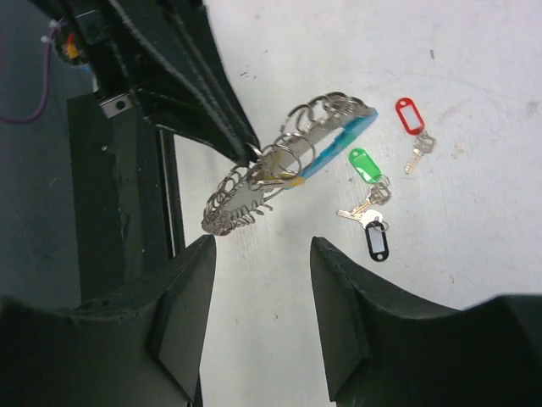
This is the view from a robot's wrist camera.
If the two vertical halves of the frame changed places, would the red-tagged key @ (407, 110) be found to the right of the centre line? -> no
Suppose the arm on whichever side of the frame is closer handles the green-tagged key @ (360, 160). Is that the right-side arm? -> yes
